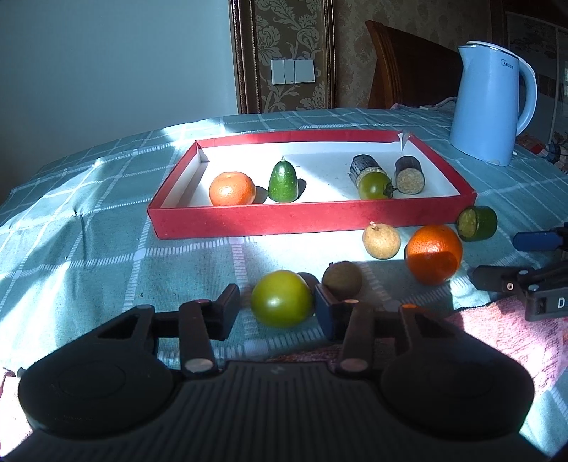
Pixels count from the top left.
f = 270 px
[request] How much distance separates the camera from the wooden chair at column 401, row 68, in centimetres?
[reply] 94.5
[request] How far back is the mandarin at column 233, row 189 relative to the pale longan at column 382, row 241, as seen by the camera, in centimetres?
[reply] 4.9
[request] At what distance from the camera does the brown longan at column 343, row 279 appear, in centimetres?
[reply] 15.7
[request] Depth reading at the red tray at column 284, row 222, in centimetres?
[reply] 21.5
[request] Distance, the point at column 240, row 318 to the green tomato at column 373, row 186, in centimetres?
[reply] 16.8
